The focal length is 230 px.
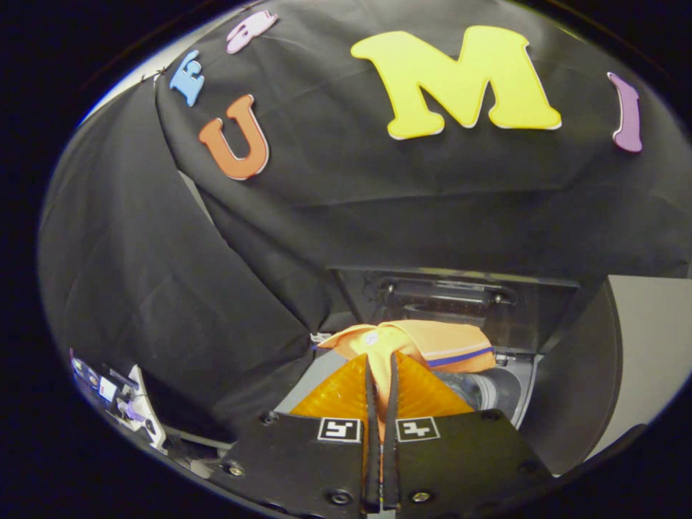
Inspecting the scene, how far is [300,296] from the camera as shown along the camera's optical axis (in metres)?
1.111

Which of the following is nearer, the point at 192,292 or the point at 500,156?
the point at 500,156

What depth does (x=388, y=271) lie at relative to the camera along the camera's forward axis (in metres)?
0.308

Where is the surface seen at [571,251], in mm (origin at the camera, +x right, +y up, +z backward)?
(626, 31, -419)

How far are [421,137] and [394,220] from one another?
0.271 m

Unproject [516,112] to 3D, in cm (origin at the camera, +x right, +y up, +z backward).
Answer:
(30.7, 33.5, -26.0)

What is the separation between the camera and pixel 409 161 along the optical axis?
1.535ft

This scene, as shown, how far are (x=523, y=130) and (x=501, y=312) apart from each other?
0.414 metres

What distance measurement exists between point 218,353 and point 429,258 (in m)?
1.104

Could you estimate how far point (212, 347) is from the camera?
0.919 m

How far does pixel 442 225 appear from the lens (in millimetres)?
561

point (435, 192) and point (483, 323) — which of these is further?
point (435, 192)

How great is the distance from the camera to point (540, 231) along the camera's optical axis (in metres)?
0.437

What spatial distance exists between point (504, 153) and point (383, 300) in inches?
16.79

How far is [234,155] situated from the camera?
0.645 m

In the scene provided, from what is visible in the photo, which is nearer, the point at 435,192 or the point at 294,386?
the point at 435,192

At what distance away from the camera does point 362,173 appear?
0.542 m
